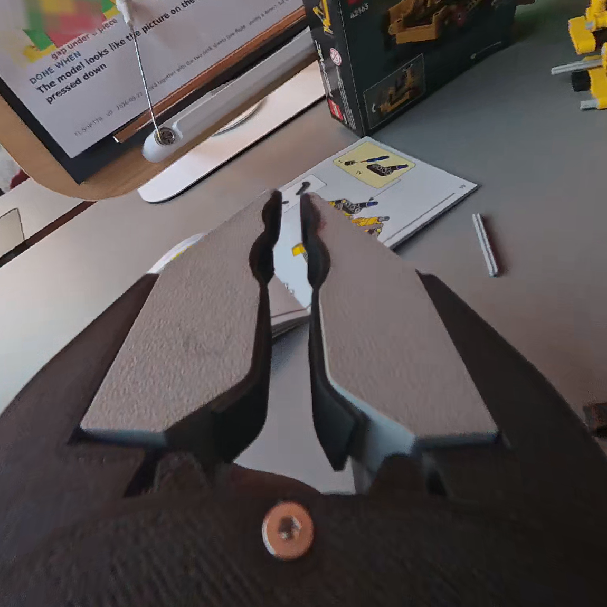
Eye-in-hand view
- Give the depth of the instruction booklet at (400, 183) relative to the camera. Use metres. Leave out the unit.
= 0.254
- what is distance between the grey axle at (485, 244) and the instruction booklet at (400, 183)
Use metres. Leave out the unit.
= 0.072
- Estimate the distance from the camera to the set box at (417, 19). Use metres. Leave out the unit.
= 0.249
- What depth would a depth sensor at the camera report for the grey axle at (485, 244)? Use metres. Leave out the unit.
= 0.205
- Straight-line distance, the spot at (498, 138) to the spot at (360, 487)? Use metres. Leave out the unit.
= 0.212
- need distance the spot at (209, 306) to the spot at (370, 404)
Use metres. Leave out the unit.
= 0.037
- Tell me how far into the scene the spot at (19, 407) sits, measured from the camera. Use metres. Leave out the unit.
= 0.070
